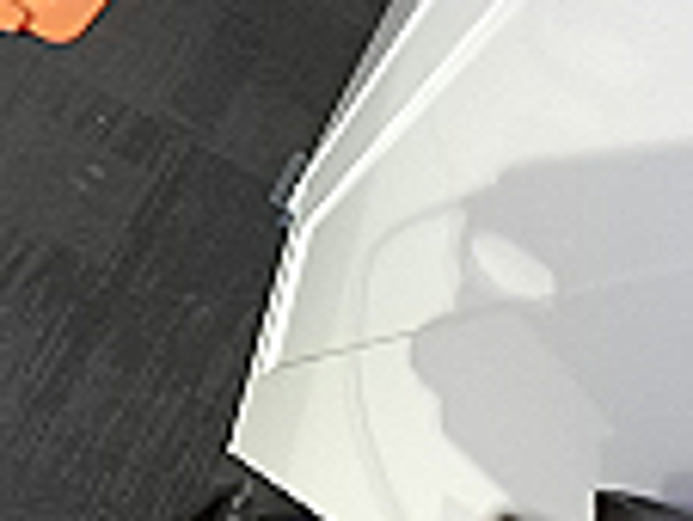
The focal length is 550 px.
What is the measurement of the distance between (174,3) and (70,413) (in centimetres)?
67.4

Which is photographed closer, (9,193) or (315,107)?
(9,193)

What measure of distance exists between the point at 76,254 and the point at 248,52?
0.446 metres

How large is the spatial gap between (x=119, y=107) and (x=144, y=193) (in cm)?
14.2

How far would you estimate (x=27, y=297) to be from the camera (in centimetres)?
73.9

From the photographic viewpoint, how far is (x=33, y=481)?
700 mm

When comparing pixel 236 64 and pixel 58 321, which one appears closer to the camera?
pixel 58 321

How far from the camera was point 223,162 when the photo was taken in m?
0.888

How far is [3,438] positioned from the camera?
695 mm

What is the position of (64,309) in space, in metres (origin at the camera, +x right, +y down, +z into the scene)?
(-0.399, 0.069, 0.754)

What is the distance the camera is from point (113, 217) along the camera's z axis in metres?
0.804

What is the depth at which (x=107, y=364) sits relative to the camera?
0.761 metres

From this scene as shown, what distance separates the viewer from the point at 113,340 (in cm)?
77.1

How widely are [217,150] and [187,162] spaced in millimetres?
55

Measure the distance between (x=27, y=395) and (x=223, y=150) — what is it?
1.525 ft

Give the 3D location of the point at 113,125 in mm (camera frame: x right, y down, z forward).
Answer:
(-359, -208, 834)

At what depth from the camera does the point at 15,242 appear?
0.747 meters

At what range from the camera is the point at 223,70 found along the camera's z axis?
92.1 cm

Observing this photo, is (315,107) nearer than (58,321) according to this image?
No

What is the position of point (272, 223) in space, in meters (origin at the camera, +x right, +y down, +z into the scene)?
(-0.121, -0.060, 0.899)

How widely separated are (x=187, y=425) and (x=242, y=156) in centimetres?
43.4
